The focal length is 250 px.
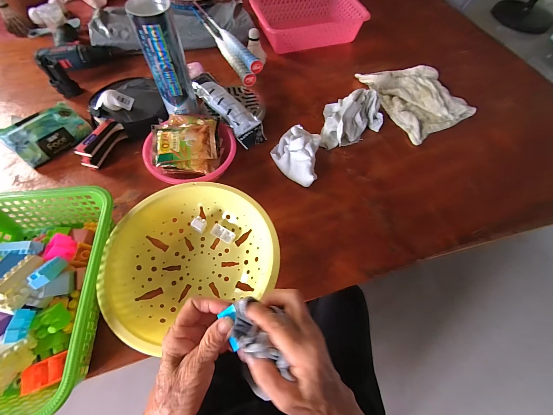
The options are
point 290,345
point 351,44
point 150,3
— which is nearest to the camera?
point 290,345

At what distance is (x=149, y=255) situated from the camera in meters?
0.415

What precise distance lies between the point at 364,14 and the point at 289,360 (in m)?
0.868

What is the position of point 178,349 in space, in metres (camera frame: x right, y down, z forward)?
(-0.096, 0.138, 0.243)

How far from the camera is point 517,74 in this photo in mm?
678

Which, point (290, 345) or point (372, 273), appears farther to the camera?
point (372, 273)

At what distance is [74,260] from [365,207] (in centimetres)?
50.0

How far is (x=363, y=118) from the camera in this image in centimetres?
55.5

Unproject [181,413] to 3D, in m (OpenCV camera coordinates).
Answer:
(-0.086, 0.186, 0.226)

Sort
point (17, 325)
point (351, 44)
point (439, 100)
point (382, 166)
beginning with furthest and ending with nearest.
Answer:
point (351, 44) → point (439, 100) → point (382, 166) → point (17, 325)

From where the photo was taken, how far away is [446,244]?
0.445 metres

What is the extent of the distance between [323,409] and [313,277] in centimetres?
20.3

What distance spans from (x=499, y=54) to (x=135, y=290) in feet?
3.594

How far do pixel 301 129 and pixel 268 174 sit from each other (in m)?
0.136

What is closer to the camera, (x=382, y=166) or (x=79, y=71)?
(x=382, y=166)

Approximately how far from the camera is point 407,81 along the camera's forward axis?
64.0 cm

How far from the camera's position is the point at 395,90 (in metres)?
0.631

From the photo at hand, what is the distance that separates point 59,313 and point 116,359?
10.1 centimetres

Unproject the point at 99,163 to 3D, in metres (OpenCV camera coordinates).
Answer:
(-0.354, -0.089, 0.498)

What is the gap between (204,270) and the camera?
0.419 meters

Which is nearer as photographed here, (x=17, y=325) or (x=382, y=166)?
(x=17, y=325)

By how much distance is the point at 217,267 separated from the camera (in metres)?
0.422

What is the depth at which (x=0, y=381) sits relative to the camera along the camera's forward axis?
0.306 m
